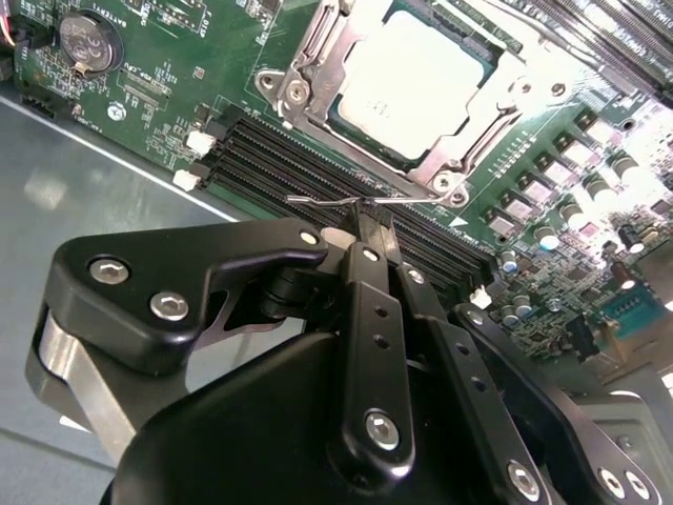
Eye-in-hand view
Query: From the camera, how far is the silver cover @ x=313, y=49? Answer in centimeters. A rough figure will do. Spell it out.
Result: Fifteen centimetres
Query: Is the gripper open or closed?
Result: The gripper looks closed, with its fingertips brought together.
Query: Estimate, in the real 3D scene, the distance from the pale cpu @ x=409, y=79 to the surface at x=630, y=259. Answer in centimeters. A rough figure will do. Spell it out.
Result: Fourteen centimetres
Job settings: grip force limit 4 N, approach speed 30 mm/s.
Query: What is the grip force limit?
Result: The grip force limit is 4 N.
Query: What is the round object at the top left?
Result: A coin cell battery
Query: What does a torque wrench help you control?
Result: It helps you control how tightly a bolt or nut is fastened.
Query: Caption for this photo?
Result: Black robot gripper over a green motherboard
